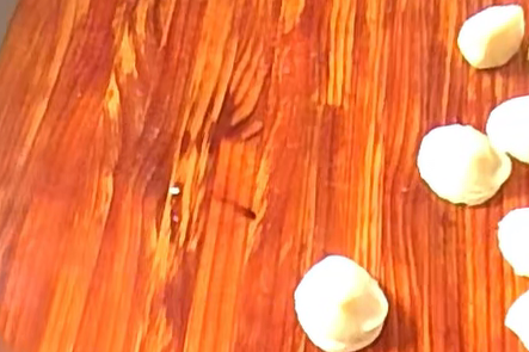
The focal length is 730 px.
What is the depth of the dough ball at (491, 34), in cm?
81.2
